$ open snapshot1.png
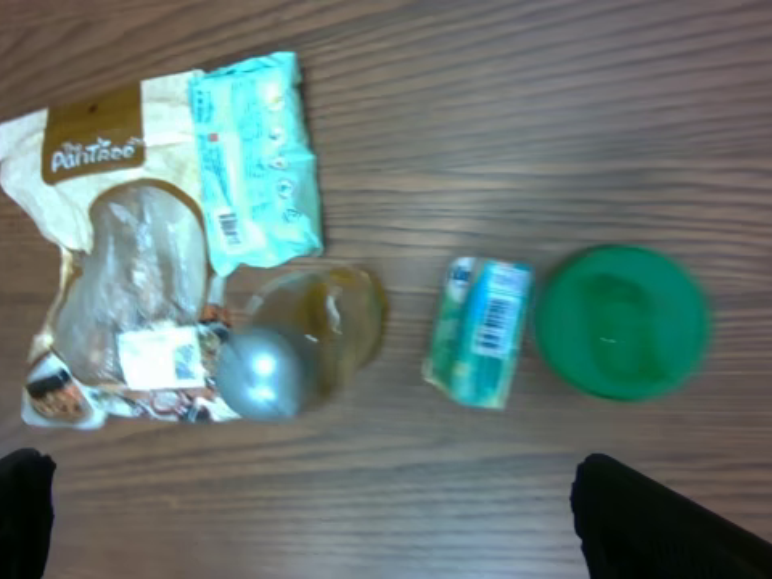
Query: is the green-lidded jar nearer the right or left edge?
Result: right
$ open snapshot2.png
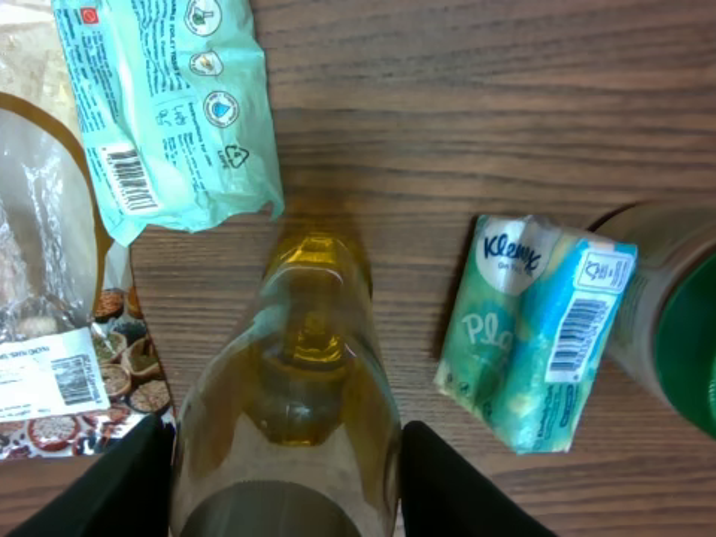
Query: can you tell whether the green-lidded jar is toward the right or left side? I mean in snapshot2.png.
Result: right
